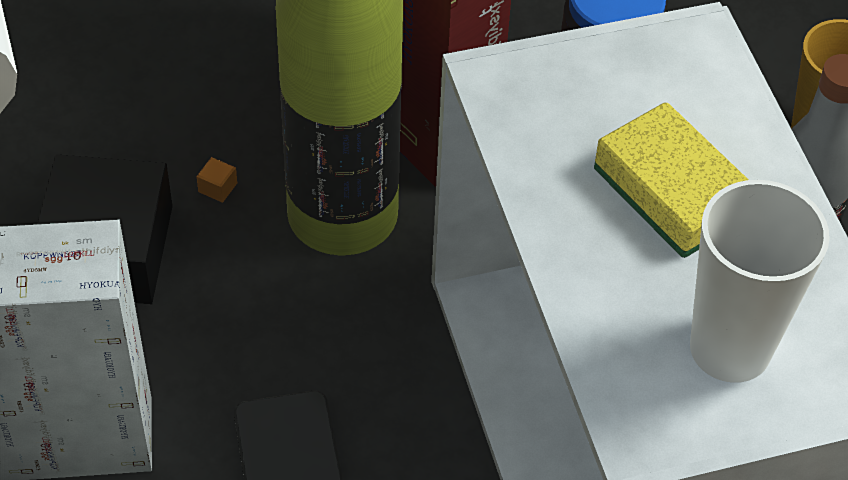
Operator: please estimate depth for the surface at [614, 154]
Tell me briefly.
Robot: 1.10 m from the camera.
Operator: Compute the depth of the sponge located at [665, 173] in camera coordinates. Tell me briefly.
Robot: 1.09 m or so.
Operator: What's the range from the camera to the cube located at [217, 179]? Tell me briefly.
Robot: Looks like 1.42 m.
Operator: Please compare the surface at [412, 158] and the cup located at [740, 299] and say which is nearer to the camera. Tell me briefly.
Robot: Looks like the cup located at [740, 299].
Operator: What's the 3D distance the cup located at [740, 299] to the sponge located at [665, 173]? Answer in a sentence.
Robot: I'd say 0.15 m.
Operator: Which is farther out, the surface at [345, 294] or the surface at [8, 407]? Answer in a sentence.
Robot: The surface at [345, 294] is further away.
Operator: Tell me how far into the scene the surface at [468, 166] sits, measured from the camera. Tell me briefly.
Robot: Roughly 1.27 m.
